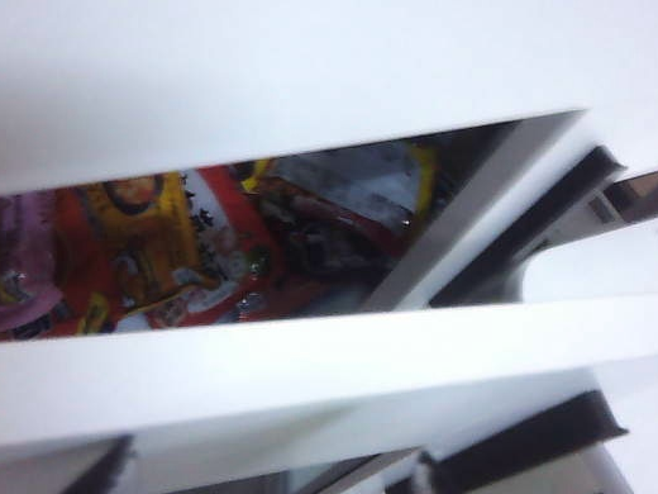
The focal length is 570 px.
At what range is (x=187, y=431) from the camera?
11.3cm

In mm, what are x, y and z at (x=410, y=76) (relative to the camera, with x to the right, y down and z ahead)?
(18, -38, 127)

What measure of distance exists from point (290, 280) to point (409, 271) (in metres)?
0.226

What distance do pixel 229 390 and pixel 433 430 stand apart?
0.299 feet

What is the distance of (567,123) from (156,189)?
0.364 metres

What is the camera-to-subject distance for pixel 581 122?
0.204m

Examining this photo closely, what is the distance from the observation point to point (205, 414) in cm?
10.7

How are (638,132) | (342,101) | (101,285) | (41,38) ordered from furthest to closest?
(101,285), (638,132), (342,101), (41,38)

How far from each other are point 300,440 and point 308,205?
15.67 inches

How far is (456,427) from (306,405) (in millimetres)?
83

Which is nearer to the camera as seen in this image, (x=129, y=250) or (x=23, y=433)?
(x=23, y=433)

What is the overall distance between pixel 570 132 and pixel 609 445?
0.489 feet

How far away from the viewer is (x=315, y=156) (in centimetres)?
55.8

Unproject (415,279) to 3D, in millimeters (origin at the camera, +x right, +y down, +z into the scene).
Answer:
(47, 18, 315)

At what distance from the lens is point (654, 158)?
0.924ft

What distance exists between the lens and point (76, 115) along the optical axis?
94 millimetres

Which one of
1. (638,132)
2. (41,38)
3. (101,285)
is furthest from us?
(101,285)

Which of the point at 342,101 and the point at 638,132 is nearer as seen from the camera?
the point at 342,101

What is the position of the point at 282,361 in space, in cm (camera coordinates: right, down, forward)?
(-0.9, 2.3, 11.5)

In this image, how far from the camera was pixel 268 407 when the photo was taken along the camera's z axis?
0.112 meters

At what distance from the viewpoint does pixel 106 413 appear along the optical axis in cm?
10.1

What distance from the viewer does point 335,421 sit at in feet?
0.452

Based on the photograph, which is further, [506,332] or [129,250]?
[129,250]
